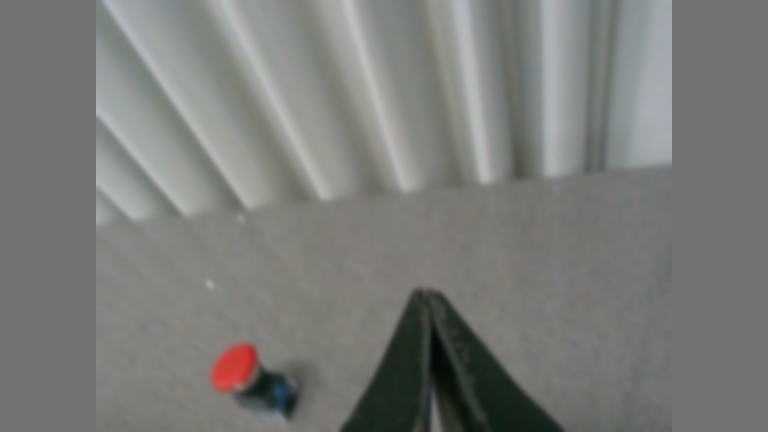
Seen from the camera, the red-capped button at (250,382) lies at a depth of 27.4 cm.
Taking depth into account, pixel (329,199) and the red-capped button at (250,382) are 33.8 cm apart.
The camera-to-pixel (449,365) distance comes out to 7.1 cm.
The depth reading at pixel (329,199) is 57.2 cm.
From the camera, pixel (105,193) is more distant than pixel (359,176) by 10.4 cm.
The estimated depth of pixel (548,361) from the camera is 28.5 cm.
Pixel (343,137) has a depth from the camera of 52.6 cm.
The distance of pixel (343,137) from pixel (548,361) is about 38.7 cm.
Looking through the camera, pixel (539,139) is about 46.1 cm away.
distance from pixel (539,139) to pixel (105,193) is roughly 75.9 cm
